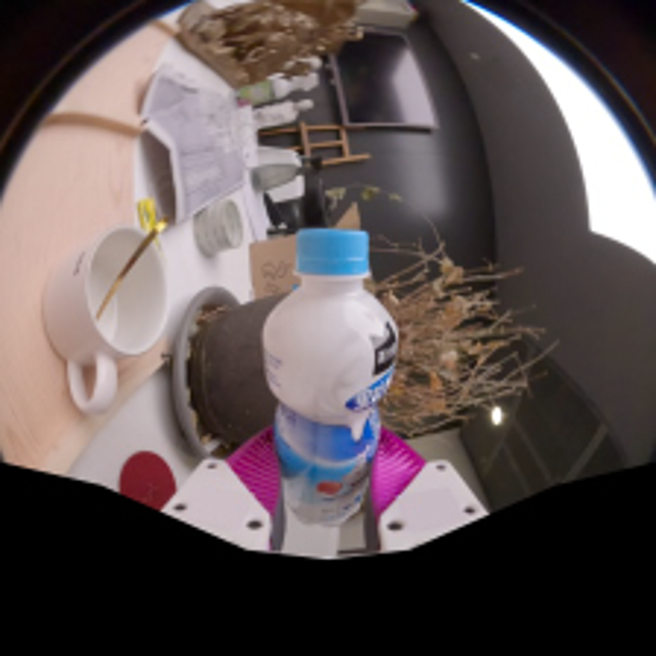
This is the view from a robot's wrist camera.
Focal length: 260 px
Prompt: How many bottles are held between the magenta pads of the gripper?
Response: There is one bottle held between the pads.

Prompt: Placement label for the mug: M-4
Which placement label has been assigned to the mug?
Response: M-4

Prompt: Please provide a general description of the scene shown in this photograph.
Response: A gripper with magenta pads holds a white and blue plastic bottle with a blue cap in an indoor setting. Around it are a white mug containing a gold-coloured utensil, a potted plant with dry, bare-looking branches, and various other items on a light surface. A dark wall with a screen-like panel is visible in the background, and the scene appears turned on its side.

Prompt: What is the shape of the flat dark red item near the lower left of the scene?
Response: Round, like a disc

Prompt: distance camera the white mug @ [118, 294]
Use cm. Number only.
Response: 14.3

